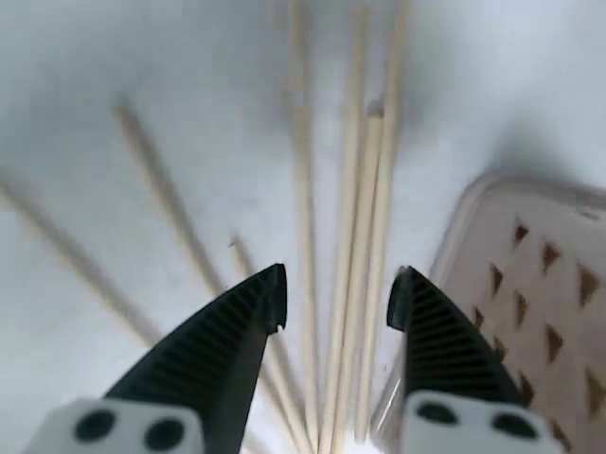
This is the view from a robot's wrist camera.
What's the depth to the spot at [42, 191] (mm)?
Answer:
156 mm
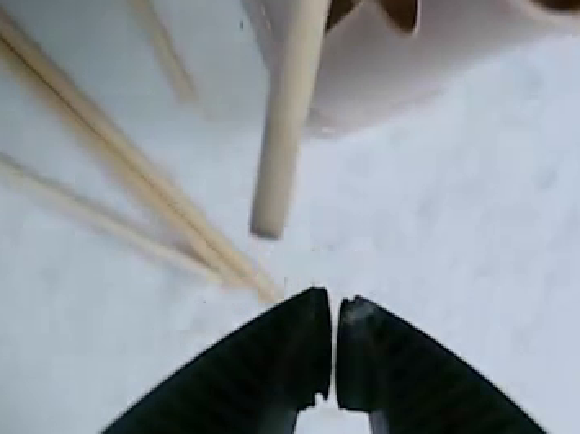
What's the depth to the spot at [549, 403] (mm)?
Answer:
309 mm
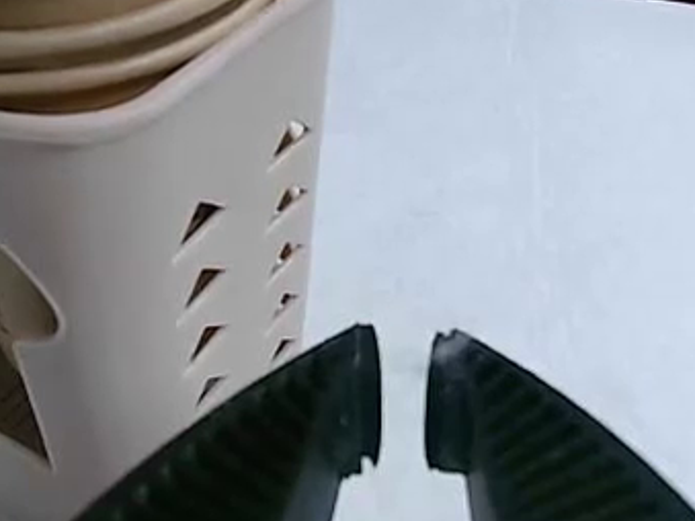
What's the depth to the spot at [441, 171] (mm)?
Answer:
355 mm
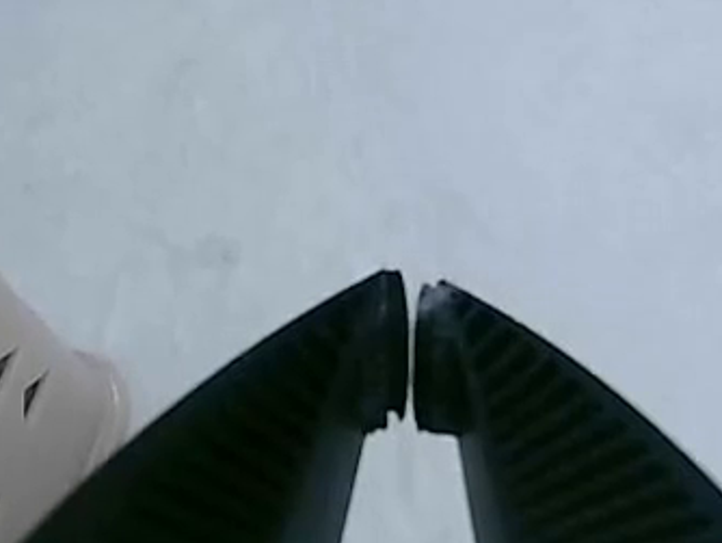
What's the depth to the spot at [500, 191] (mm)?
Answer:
279 mm
